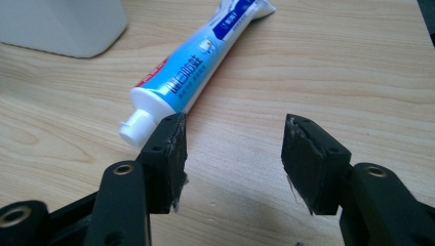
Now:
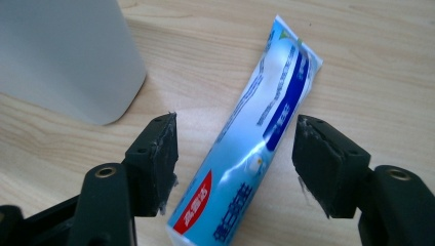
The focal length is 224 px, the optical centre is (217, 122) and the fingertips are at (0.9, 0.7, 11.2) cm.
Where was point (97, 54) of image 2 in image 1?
out of view
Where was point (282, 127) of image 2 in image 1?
[230, 26]
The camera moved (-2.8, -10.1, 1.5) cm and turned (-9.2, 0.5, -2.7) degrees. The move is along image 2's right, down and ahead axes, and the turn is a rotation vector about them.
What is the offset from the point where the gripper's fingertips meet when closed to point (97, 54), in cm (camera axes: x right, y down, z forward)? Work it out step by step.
In image 1: out of view, so can't triangulate
Depth by eye ≈ 12.7 cm
Right of the camera = (x - centre x) × depth / focal length = (97 - 217) × 12.7 / 224 = -6.8 cm
Down from the camera = (y - centre y) × depth / focal length = (54 - 122) × 12.7 / 224 = -3.9 cm
From the fingertips = (right, down, depth) - fingertips = (-6.8, -3.9, 12.7) - (0.9, 0.7, 11.2) = (-7.7, -4.6, 1.5) cm
Would closing now pinch that exact spot? no
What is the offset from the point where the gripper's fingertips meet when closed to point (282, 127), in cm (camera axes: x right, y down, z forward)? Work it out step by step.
In image 1: (230, 26)
Lens distortion: small
Without the rotation = (230, 26) rotated by (9.2, -0.5, 2.7) degrees = (235, -19)
Parallax in y = -19 - 127 = -146 px
Pixels from centre = -19 - 122 = -141 px
Depth = (focal length × move down - pixels from centre × move ahead) / parallax = (224 × (-10.1) - (-141) × 1.5) / (-146) = (-2262.4 - (-211.5)) / (-146) = -2050.9 / (-146) = 14.0 cm
Right of the camera = (x - centre x) × depth / focal length = (282 - 217) × 14.0 / 224 = 4.1 cm
Down from the camera = (y - centre y) × depth / focal length = (127 - 122) × 14.0 / 224 = 0.3 cm
From the fingertips = (right, down, depth) - fingertips = (4.1, 0.3, 14.0) - (0.9, 0.7, 11.2) = (3.2, -0.4, 2.8) cm
Would closing now pinch that exact spot? no
